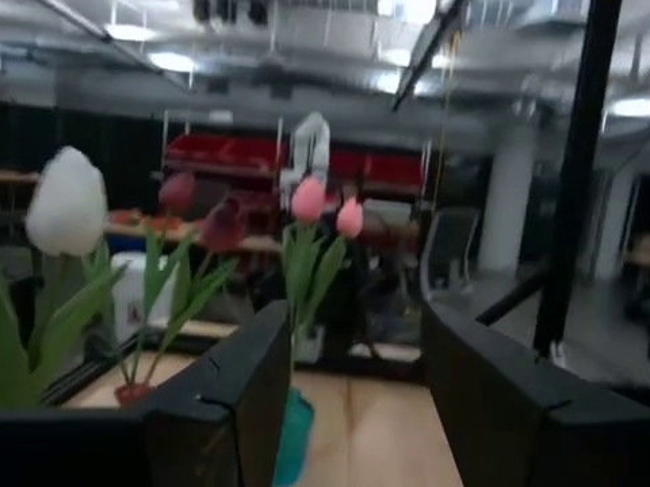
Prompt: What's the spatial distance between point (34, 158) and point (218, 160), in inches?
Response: 72.0 in

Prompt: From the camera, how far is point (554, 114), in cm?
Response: 447.6 cm

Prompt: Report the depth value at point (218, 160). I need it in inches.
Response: 152.0 in

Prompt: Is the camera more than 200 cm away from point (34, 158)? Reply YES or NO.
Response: YES

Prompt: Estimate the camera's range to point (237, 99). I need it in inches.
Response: 170.2 in

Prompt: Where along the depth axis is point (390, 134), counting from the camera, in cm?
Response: 438.8 cm

